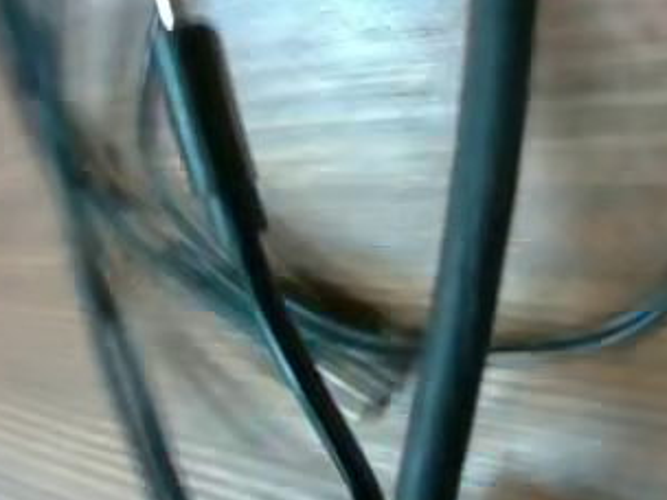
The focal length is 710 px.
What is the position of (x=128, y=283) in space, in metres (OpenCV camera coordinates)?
(-0.045, 0.008, 0.159)

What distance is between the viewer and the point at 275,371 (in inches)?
5.55

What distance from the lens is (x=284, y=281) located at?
0.13m

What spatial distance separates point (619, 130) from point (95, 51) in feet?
0.32

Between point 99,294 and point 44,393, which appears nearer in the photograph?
point 99,294

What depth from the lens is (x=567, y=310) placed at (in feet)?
0.33

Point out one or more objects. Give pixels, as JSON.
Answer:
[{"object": "plug", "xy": [191, 42]}]

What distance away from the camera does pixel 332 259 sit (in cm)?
12.4

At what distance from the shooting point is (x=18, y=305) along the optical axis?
189mm

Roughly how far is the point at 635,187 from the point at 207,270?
82mm

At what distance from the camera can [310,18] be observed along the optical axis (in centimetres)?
11.0

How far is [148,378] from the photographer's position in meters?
0.17

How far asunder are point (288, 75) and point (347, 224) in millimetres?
26

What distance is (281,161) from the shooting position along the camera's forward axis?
123 millimetres

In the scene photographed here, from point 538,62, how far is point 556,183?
0.02 meters

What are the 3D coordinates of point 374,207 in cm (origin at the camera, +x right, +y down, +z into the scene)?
(0.7, -0.7, 11.5)

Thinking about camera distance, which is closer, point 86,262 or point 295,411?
point 295,411

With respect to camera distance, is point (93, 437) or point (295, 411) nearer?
point (295, 411)
